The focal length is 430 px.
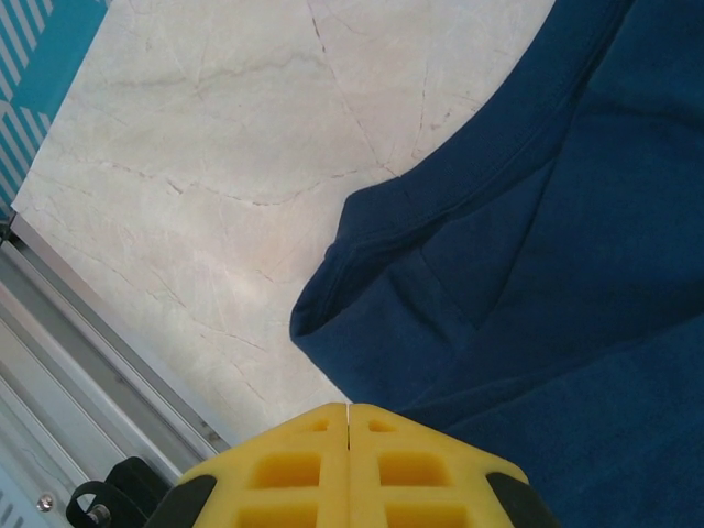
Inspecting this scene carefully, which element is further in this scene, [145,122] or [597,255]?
[145,122]

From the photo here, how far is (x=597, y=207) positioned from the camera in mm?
156

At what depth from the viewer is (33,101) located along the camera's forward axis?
0.935 ft

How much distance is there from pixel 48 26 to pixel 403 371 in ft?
0.991

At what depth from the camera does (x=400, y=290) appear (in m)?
0.170

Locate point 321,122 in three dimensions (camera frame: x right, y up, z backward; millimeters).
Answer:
(-11, 65, -197)

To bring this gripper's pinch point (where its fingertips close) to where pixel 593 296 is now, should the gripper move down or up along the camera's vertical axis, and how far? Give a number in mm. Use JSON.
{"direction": "up", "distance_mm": 24}

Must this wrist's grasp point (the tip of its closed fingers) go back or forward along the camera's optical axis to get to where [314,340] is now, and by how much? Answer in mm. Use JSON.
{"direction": "forward", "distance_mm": 71}

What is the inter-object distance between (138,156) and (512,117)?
0.189m

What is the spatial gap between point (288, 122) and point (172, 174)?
71mm

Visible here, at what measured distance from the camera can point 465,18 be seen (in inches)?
6.93

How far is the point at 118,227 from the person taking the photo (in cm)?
23.8

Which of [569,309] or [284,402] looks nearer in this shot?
[569,309]

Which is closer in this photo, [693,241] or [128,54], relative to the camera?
[693,241]

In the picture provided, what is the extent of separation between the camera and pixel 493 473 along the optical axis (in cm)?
6.3

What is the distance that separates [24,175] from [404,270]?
27.7 cm

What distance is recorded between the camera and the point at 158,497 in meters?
0.224

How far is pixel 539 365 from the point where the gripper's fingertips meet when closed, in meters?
0.092

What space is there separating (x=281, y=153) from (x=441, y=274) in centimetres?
9.5

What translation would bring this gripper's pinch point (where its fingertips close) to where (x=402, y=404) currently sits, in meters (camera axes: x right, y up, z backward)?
(0.021, -0.019, -0.075)

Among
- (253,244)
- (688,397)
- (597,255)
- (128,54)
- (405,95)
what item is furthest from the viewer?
(128,54)

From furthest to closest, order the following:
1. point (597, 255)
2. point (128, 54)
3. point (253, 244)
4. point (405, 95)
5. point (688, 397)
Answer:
point (128, 54), point (253, 244), point (405, 95), point (597, 255), point (688, 397)

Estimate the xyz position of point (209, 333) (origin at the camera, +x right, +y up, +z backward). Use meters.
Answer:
(-0.069, -0.034, -0.218)

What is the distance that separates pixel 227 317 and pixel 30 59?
8.73 inches

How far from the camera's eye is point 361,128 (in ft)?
0.626

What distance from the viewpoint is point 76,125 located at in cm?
24.7

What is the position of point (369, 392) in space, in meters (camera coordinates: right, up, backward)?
(0.009, -0.049, -0.167)
